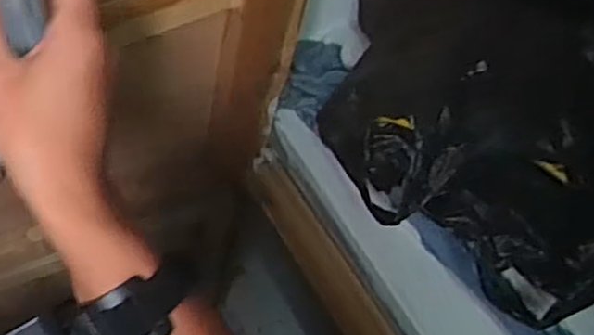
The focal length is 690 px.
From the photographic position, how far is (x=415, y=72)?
2.061ft

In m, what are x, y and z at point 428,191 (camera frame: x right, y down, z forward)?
(0.104, 0.022, 0.613)

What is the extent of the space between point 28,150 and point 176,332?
0.122m

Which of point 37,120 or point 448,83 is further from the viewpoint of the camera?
point 448,83

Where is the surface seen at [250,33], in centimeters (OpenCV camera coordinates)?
(-3.7, -9.7, 51.6)

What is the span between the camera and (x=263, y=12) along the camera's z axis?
511mm

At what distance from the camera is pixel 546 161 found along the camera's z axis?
60.7 cm

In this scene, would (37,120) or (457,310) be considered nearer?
(37,120)

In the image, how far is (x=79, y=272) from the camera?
13.57 inches

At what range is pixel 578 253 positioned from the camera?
1.940ft

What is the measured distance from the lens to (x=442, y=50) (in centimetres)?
62.1

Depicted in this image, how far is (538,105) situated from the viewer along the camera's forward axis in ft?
2.093

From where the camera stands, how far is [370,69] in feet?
2.162

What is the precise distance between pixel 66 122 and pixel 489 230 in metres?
0.375

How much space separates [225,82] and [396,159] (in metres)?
0.167

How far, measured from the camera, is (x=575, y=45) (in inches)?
25.30

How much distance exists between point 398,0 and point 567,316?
29.7cm

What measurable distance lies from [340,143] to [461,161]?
10.9cm

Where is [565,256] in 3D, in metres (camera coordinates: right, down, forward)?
(0.202, 0.071, 0.592)

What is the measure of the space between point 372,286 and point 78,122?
0.411 m
